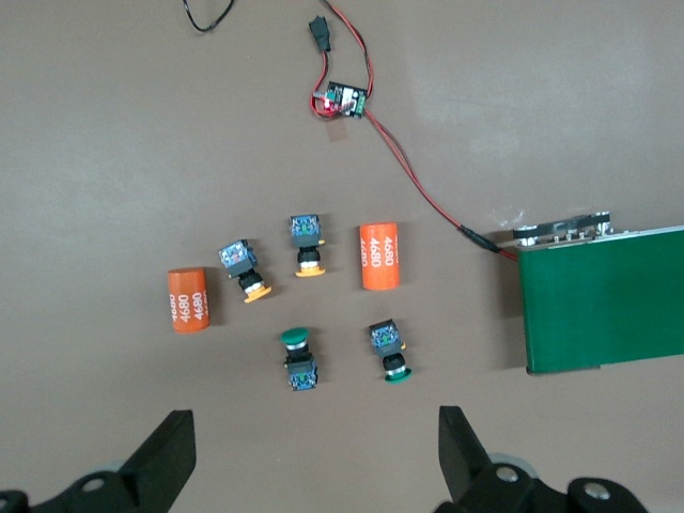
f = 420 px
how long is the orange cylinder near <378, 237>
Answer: roughly 8.0 cm
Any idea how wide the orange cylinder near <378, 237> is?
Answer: roughly 4.4 cm
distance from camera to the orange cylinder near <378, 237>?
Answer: roughly 49.9 cm
